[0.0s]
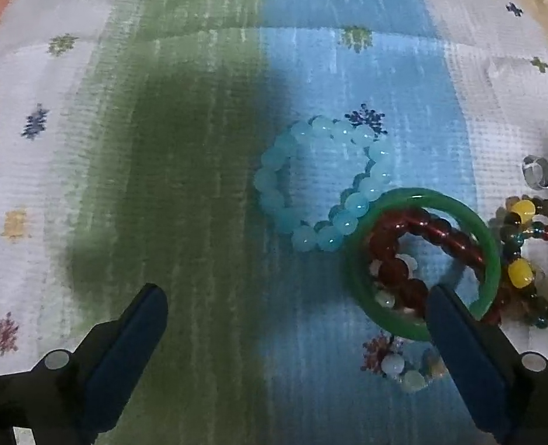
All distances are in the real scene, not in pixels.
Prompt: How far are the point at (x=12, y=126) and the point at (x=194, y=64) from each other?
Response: 11.9 centimetres.

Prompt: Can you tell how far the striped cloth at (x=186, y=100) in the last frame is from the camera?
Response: 17.8 centimetres.

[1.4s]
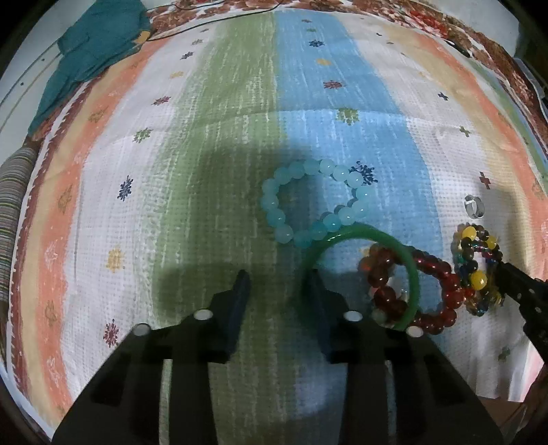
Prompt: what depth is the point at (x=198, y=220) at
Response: 13.1 centimetres.

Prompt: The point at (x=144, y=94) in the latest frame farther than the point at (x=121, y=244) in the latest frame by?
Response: 6.3 centimetres.

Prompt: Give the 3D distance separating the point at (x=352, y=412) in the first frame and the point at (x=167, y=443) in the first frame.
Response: 8.2 centimetres.

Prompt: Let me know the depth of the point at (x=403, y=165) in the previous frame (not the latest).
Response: 17.3 centimetres.

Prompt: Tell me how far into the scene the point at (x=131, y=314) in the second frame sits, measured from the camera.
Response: 10.9 centimetres.

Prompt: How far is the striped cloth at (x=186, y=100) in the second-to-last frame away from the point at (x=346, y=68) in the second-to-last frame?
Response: 9.1 centimetres.

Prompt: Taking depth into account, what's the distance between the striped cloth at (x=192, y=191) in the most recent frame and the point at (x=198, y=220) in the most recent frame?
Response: 2.3 centimetres.

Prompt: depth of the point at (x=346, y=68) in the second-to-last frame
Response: 18.7 centimetres.

